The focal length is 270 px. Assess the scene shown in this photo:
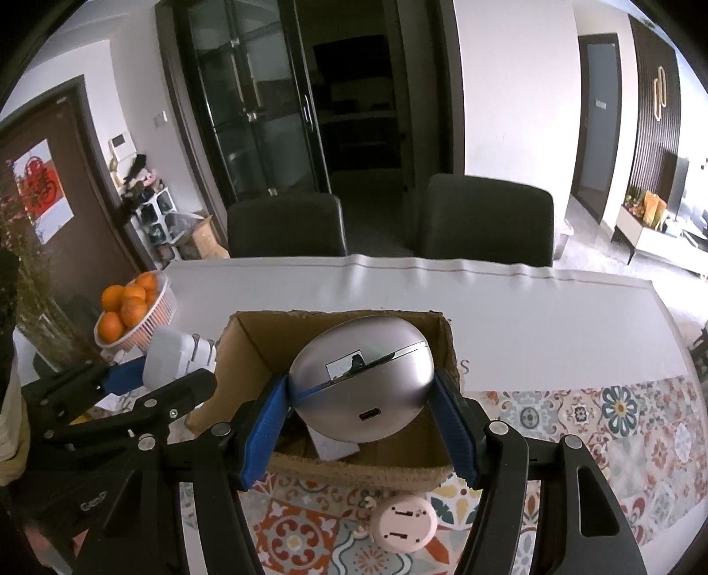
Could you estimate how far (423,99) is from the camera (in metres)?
1.082

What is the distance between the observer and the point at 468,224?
652mm

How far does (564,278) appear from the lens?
1.514 feet

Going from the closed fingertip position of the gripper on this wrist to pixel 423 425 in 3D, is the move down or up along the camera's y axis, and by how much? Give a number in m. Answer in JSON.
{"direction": "down", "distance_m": 0.114}

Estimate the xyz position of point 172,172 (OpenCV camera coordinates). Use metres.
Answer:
(-1.264, -0.901, 1.377)

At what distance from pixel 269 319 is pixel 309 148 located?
1.319 m

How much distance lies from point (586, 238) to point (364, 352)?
272.0cm

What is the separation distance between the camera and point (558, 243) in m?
1.457

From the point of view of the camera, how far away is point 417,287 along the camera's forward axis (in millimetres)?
504

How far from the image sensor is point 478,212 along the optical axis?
24.85 inches

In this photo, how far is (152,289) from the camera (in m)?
0.545

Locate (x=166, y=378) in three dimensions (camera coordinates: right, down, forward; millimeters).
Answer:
(-110, 42, 124)

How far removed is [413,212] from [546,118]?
0.997 m

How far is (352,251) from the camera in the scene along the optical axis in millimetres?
1835

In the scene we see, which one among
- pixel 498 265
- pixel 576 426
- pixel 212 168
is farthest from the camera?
pixel 212 168

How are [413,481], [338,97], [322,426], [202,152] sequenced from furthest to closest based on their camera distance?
[338,97] → [202,152] → [413,481] → [322,426]

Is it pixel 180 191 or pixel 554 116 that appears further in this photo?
pixel 180 191

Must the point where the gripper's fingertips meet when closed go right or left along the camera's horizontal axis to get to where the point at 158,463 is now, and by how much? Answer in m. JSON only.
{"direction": "left", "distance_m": 0.061}

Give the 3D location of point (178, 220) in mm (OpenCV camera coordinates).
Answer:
(-1216, -571, 1499)

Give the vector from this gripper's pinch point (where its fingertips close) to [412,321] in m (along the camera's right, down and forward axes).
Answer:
(0.052, -0.020, 0.133)

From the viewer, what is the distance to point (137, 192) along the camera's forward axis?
4.127ft

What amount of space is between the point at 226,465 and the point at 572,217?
3104 mm

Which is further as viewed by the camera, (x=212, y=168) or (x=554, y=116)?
(x=212, y=168)

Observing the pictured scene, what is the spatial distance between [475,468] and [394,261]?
1.719ft

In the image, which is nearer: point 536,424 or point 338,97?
point 536,424

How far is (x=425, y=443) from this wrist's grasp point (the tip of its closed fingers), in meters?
0.224

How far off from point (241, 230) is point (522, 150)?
1.242m
